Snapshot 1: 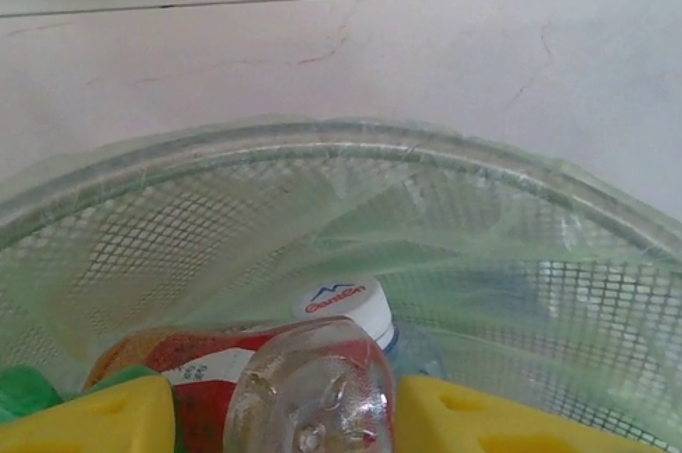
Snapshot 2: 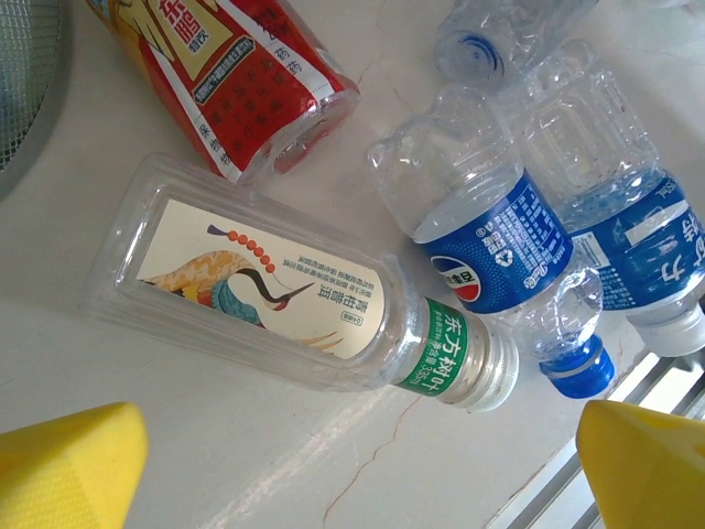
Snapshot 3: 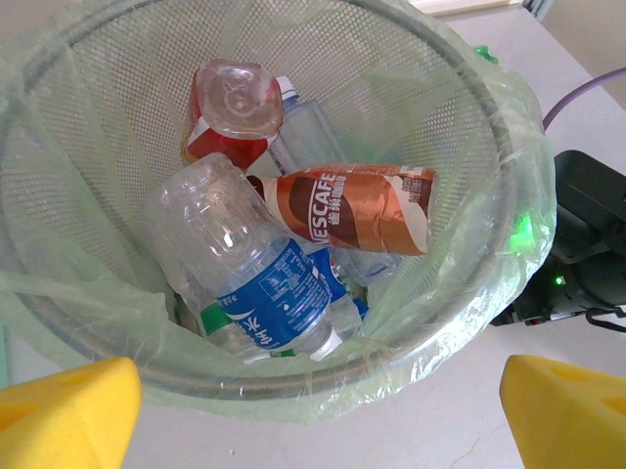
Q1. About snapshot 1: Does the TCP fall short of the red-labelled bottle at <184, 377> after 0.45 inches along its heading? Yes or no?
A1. yes

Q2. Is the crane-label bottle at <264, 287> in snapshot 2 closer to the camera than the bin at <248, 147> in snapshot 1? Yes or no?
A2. no

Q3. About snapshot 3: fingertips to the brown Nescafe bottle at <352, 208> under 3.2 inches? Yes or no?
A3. no

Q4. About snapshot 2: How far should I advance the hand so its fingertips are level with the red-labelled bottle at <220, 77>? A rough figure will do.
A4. 3 inches

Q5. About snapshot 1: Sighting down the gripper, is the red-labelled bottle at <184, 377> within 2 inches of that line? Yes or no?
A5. yes

